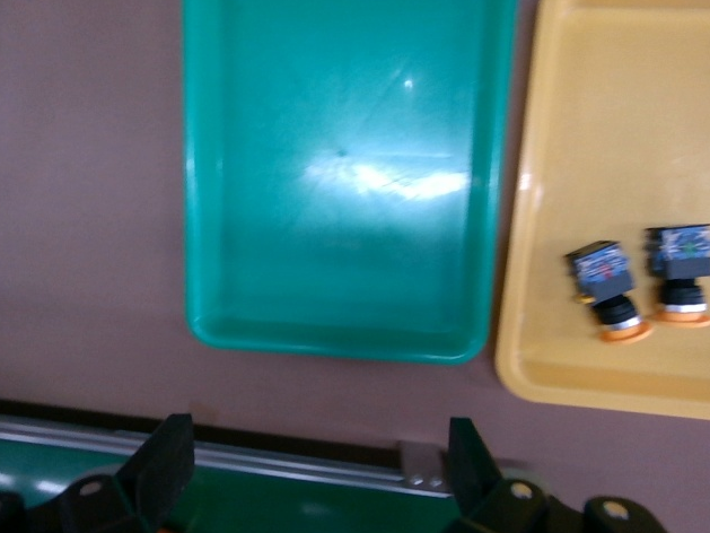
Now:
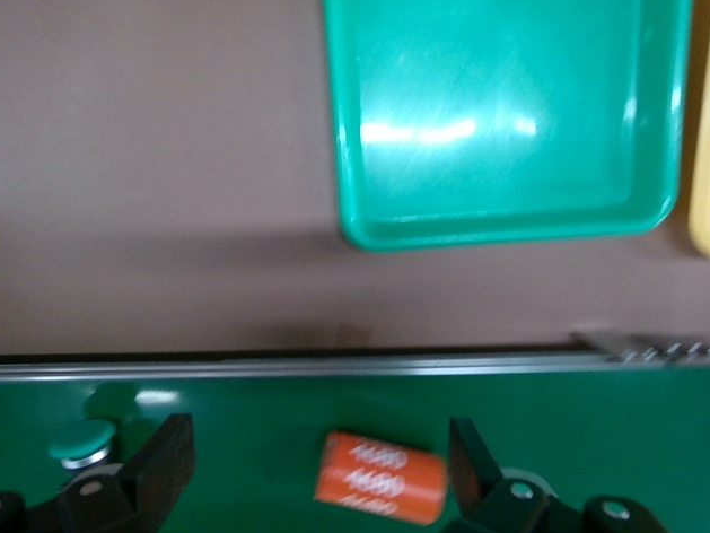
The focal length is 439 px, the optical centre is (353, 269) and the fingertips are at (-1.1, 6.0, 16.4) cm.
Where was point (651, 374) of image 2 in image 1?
[431, 502]
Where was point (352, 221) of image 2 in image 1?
[196, 319]
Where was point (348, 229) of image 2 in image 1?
[192, 324]
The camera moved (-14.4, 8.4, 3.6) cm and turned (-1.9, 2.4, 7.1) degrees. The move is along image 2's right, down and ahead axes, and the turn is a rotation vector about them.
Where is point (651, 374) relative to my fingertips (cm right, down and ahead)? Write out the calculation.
In image 1: (431, 502)
Lens distortion: small
With the camera's turn undone = (431, 502) rotated by (1.9, -2.4, -7.1) degrees = (438, 472)
Shift in x = 438 − 651 = -213 px
Pixels from centre = 438 − 353 = 85 px
Depth = (focal length × move right − pixels from centre × move ahead) / shift = (439 × (-14.4) − 85 × 3.6) / (-213) = (-6321.6 − 306) / (-213) = -6627.6 / (-213) = 31.1 cm
Right of the camera ≈ 21.4 cm
Down from the camera ≈ 7.5 cm
From the fingertips = (right, down, depth) − fingertips = (21.4, 7.5, 31.1) − (-1.1, 6.0, 16.4) = (22.5, 1.5, 14.7) cm
Would the fingertips close on that exact spot? no
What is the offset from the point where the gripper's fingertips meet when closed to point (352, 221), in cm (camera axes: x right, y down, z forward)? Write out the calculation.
In image 1: (196, 319)
Lens distortion: small
With the camera's turn undone = (196, 319) rotated by (1.9, -2.4, -7.1) degrees = (182, 325)
Shift in x = 182 − 352 = -170 px
Pixels from centre = 182 − 353 = -171 px
Depth = (focal length × move right − pixels from centre × move ahead) / shift = (439 × (-14.4) − (-171) × 3.6) / (-170) = (-6321.6 − (-615.6)) / (-170) = -5706 / (-170) = 33.6 cm
Right of the camera = (x − centre x) × depth / focal length = (352 − 353) × 33.6 / 439 = -0.1 cm
Down from the camera = (y − centre y) × depth / focal length = (221 − 269) × 33.6 / 439 = -3.7 cm
From the fingertips = (right, down, depth) − fingertips = (-0.1, -3.7, 33.6) − (-1.1, 6.0, 16.4) = (1.0, -9.7, 17.2) cm
Would the fingertips close on that exact spot? no
